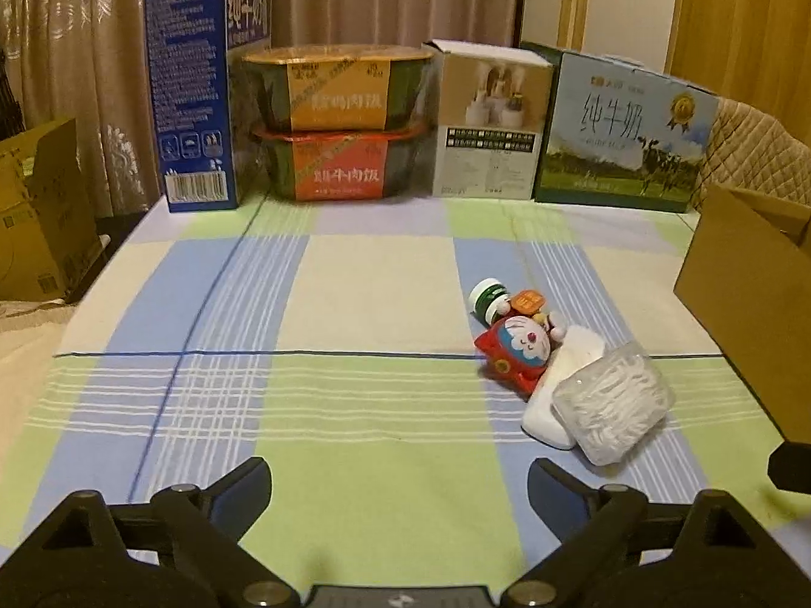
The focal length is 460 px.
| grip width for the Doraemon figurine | 0.045 metres |
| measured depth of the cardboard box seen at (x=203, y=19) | 0.317 metres |
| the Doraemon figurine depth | 0.280 metres |
